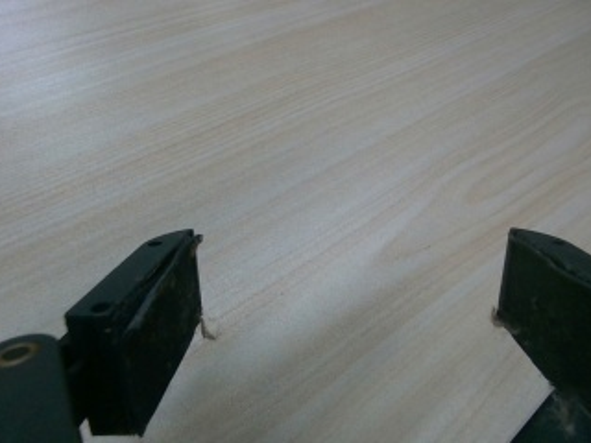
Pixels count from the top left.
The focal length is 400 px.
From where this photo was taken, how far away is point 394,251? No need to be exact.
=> I'd say 14 cm.
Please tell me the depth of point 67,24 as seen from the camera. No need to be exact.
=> 19 cm from the camera.
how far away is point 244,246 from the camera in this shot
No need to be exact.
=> About 14 cm.
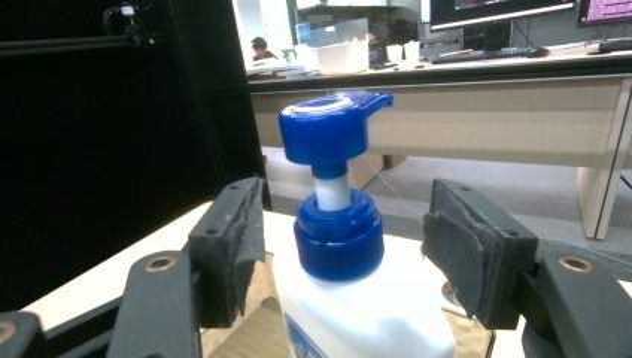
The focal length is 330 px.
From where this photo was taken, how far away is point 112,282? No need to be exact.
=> I'd say 50 cm.
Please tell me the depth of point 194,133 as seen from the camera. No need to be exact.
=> 150 cm from the camera.
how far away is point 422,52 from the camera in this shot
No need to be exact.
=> About 191 cm.
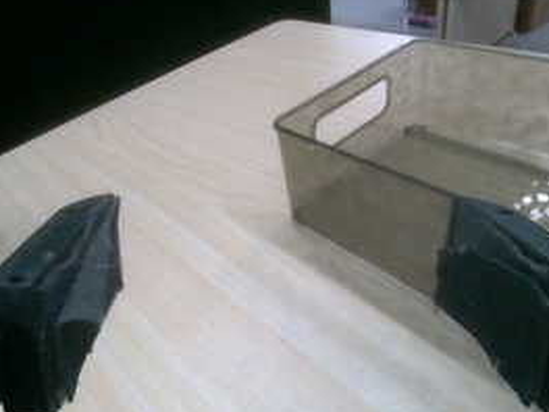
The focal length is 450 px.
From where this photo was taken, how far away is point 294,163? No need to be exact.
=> I'd say 28 cm.
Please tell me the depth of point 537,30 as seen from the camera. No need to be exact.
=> 199 cm from the camera.
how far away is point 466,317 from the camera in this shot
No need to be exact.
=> About 10 cm.
